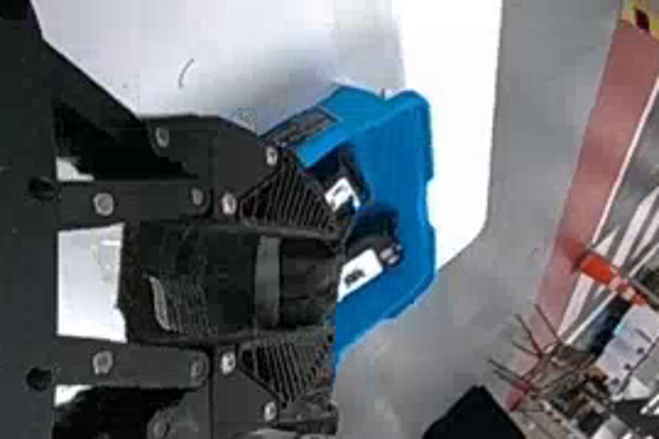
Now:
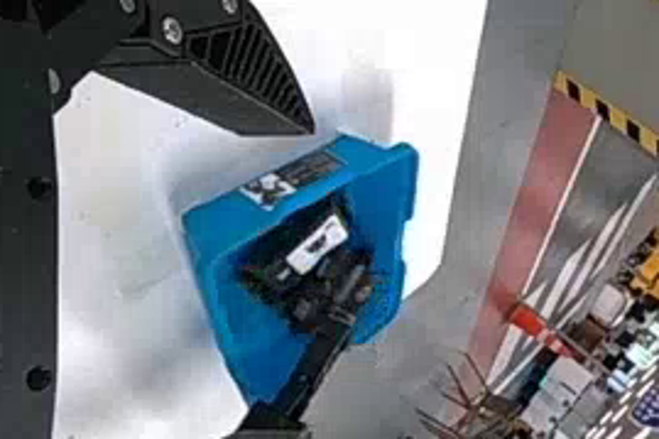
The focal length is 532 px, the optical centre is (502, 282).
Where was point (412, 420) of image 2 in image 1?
[485, 369]
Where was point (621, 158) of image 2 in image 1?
out of view
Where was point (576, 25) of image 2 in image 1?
out of view
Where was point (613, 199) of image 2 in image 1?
out of view
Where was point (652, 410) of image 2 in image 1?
out of view
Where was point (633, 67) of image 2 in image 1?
out of view
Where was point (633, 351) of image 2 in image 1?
out of view
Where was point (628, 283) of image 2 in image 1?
out of view
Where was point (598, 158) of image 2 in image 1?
out of view
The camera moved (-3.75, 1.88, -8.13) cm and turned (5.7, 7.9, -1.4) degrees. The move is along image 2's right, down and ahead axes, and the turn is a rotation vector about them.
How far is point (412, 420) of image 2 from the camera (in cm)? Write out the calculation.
Same point in image 1: (485, 369)
Lens distortion: small
Without the rotation = (485, 369) rotated by (-5.7, -7.9, 1.4) degrees = (407, 425)
Shift in x = 407 - 412 = -5 px, too small to triangulate
Depth ≈ 512.6 cm
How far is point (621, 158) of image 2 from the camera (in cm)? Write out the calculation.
Same point in image 1: out of view, so can't triangulate
Depth ≈ 497.4 cm
